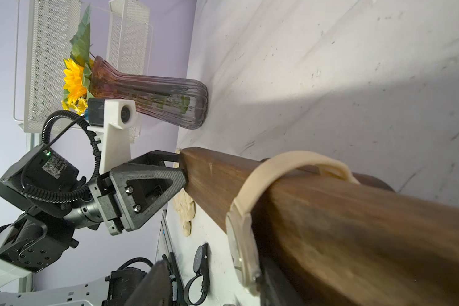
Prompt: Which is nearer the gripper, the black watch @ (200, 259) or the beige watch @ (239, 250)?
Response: the beige watch

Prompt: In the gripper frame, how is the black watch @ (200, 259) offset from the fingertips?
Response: left: 0.8 inches, down: 8.3 inches, forward: 6.7 inches

